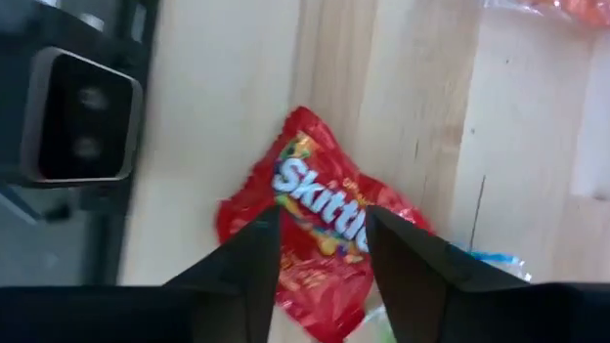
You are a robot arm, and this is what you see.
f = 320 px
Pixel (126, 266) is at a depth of 143 mm.
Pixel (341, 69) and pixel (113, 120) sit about 93 mm from each other.
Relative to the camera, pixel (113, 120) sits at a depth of 120 mm.
